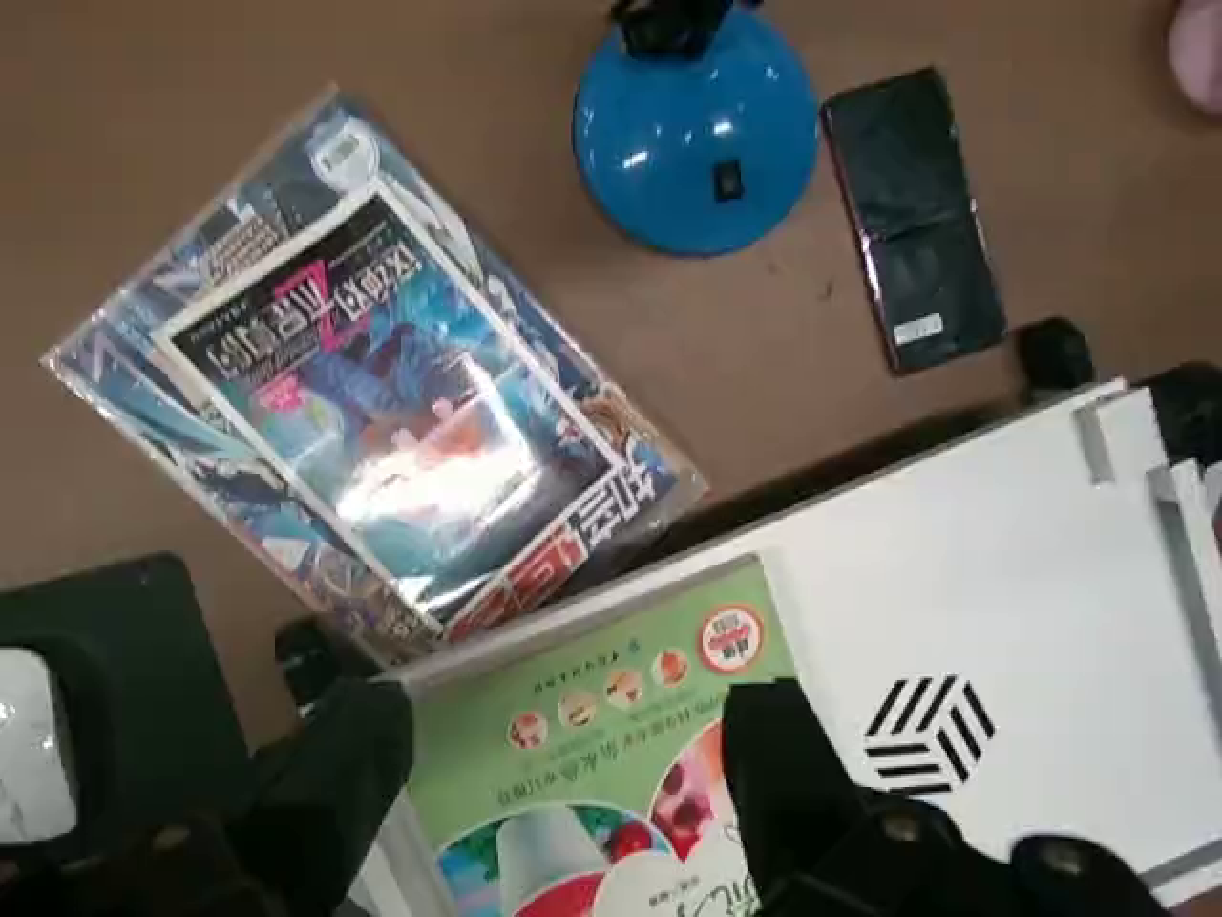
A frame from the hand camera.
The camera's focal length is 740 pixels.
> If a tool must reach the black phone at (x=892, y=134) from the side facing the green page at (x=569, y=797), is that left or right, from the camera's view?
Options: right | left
left
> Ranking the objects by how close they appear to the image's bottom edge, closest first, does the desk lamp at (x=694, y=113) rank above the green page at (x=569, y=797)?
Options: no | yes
no
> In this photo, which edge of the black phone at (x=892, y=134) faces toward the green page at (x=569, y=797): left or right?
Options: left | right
left
